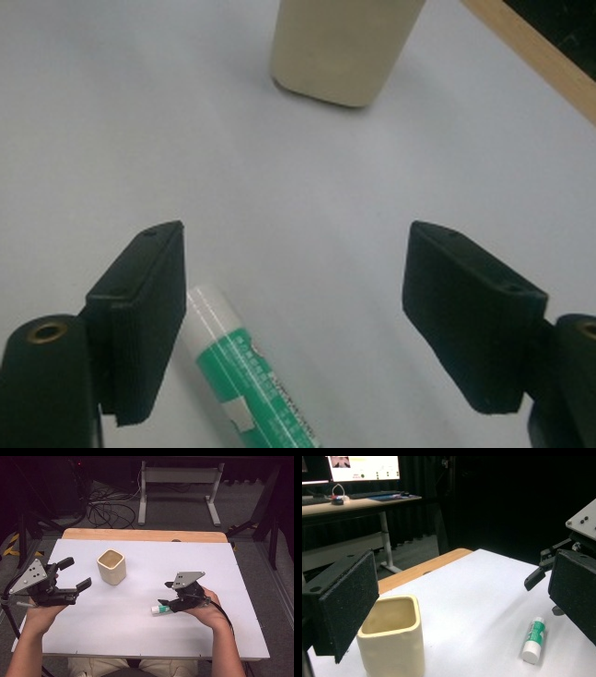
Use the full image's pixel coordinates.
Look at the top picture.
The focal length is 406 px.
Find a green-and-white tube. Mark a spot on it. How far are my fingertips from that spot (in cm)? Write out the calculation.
Where the fingertips would meet: at (284, 247), depth ≈ 11.2 cm
Green-and-white tube: at (256, 368), depth ≈ 15.9 cm
Ahead = object depth − fingertip depth = 15.9 − 11.2 = 4.7 cm
Right of the fingertips ≈ -0.8 cm
Down from the fingertips ≈ 5.0 cm
Distance = √(ahead² + right² + down²) = √(4.7² + (-0.8)² + 5.0²) = 6.9 cm
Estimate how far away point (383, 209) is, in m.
0.25
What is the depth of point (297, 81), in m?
0.28
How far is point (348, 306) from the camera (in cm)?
20.7
